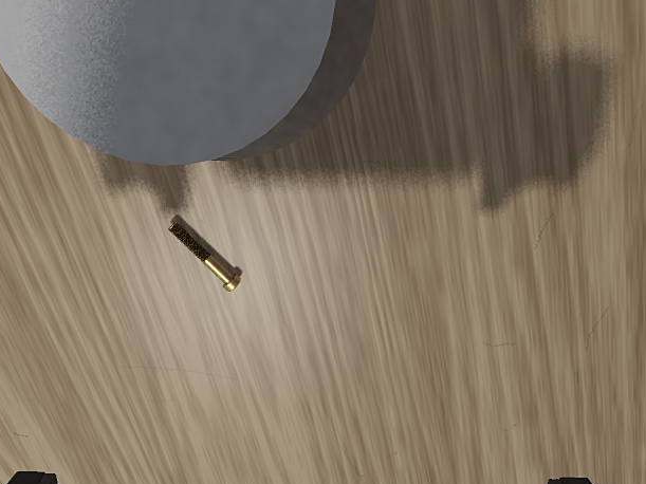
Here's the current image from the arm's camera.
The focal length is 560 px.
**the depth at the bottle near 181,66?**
approximately 48 mm

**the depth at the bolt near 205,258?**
approximately 183 mm

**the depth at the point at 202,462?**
approximately 219 mm

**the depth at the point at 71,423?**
approximately 209 mm

